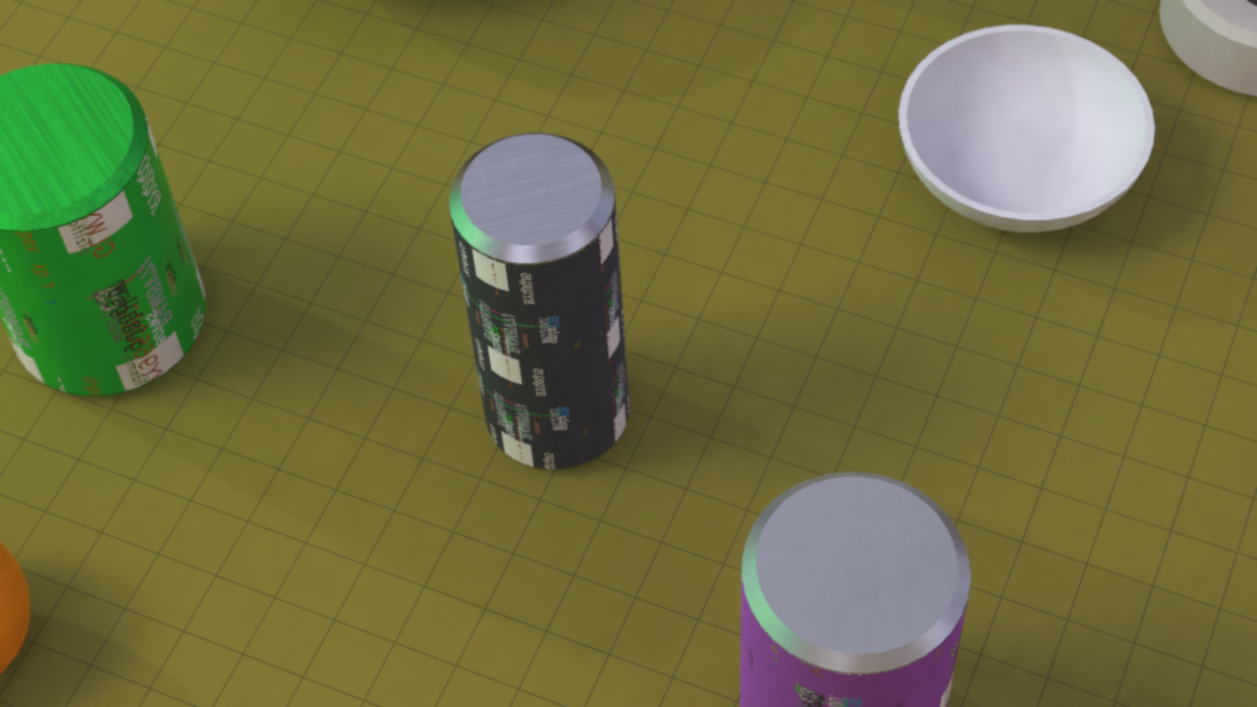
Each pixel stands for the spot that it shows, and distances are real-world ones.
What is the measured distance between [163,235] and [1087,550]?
344mm

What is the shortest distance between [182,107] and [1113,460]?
1.307 feet

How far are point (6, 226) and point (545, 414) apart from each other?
0.19 meters

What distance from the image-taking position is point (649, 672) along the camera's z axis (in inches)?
29.59

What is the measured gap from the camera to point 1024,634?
75.4cm

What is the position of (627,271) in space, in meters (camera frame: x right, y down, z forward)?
(-0.001, -0.032, 0.846)

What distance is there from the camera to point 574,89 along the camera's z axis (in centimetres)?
89.8

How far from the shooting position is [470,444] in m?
0.81

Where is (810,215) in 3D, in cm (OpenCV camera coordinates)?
(7.1, -5.4, 85.8)

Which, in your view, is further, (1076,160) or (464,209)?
(1076,160)

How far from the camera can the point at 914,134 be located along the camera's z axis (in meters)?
0.85

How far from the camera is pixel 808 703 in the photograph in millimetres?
643

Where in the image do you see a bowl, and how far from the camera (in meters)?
(1025, 127), 0.874 meters

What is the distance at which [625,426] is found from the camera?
0.80 m

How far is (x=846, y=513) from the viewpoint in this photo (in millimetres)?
644

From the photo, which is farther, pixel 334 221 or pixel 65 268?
pixel 334 221

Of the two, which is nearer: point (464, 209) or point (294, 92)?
point (464, 209)

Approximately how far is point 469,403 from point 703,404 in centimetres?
8.7
